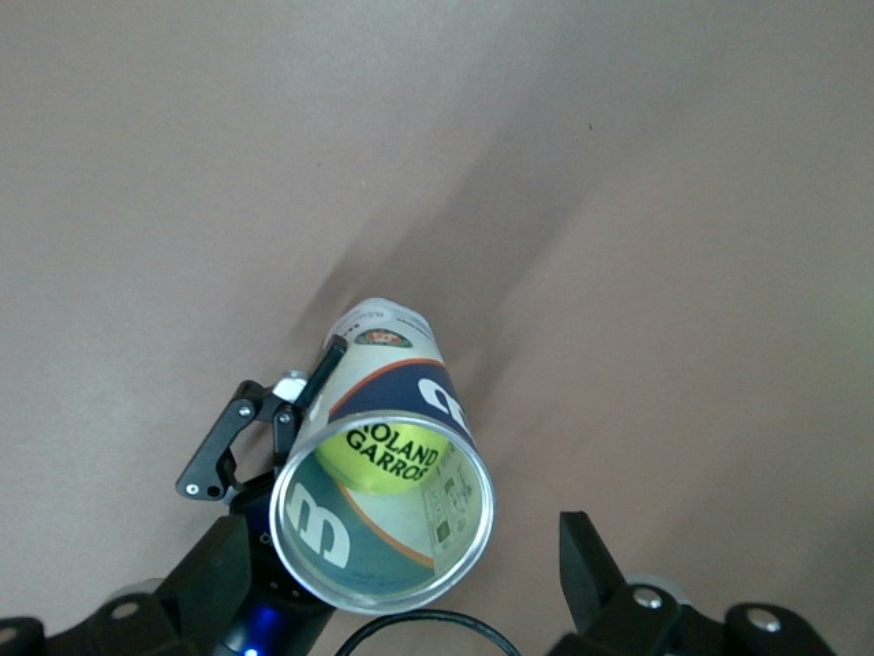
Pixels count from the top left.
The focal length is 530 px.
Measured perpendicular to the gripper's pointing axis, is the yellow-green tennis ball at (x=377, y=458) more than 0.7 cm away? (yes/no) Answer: yes
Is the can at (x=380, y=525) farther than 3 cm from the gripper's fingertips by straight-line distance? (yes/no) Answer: yes
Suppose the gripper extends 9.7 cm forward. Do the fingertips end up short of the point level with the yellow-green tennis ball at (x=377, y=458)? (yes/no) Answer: no
